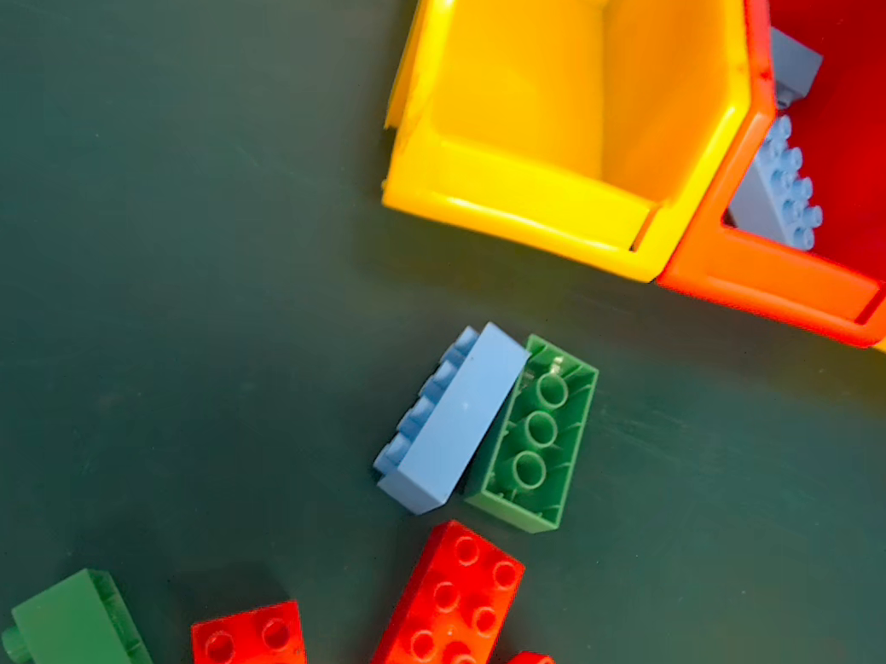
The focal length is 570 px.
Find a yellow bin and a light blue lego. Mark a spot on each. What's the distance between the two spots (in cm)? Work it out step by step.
Yellow bin: at (571, 89), depth ~ 28.8 cm
Light blue lego: at (423, 462), depth ~ 18.8 cm
Difference in the image plane ~ 18.2 cm
Depth difference = 28.8 - 18.8 = 10.0 cm
Distance = sqrt(difference in the image plane**2 + depth difference**2) = sqrt(18.2**2 + 10.0**2) = 20.8 cm
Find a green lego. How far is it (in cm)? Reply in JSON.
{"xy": [520, 476], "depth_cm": 21.3}
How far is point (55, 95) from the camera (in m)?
0.214
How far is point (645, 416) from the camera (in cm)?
25.7
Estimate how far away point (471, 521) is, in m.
0.221
